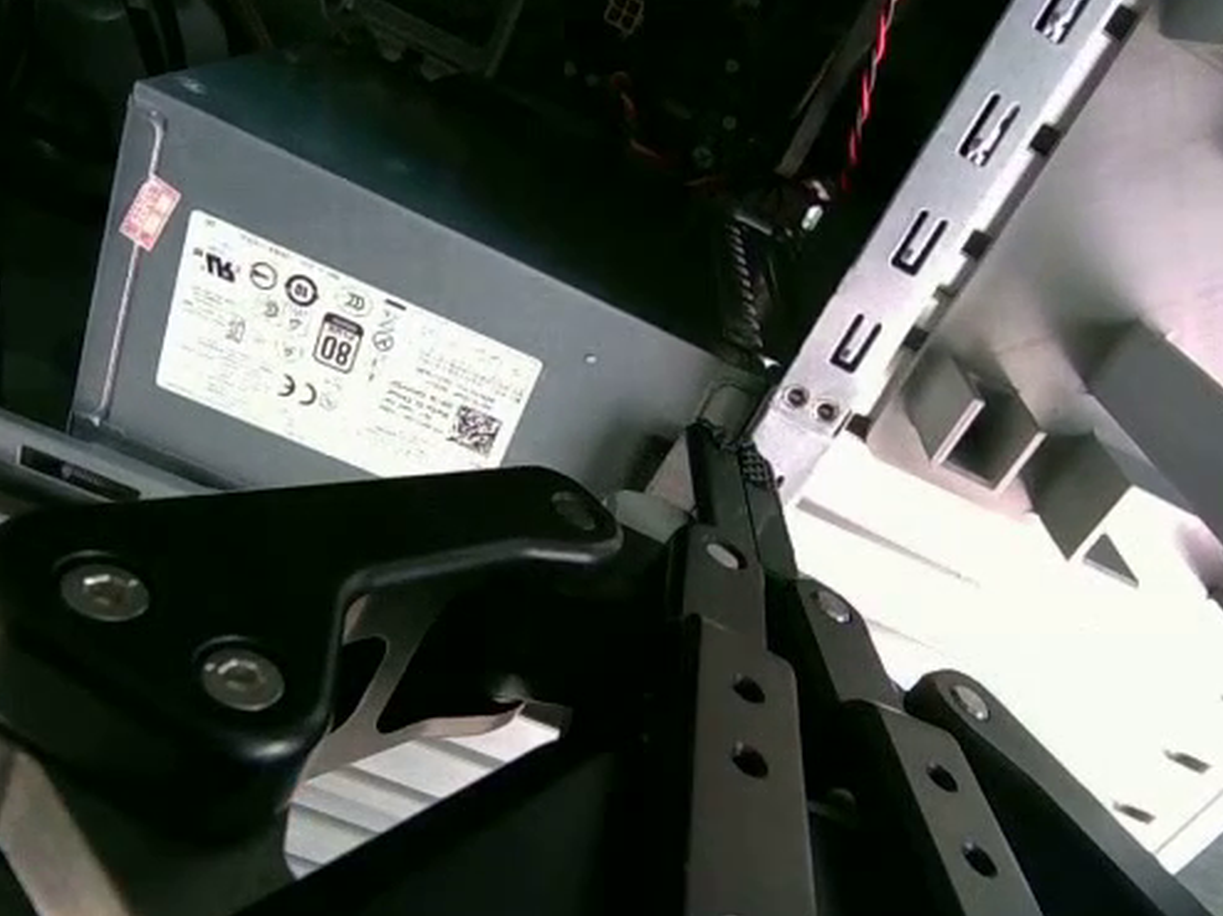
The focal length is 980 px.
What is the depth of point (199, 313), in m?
0.210
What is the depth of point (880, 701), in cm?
10.9
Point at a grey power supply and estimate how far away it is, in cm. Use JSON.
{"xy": [365, 276], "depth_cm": 20.4}
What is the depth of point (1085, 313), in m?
0.356
